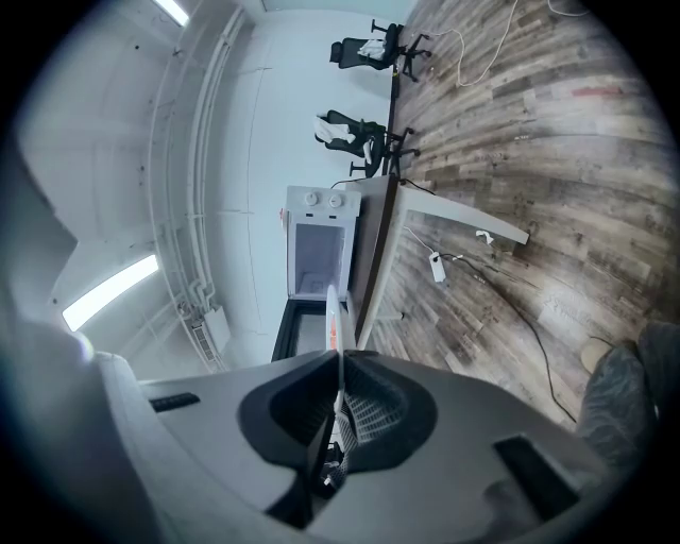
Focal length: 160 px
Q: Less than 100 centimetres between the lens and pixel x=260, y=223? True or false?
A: false
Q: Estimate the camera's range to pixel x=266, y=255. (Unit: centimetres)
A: about 257.1 centimetres
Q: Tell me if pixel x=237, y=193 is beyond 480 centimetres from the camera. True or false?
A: false
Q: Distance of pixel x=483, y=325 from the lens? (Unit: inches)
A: about 26.4 inches
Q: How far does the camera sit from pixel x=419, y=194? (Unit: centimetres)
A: about 35.5 centimetres
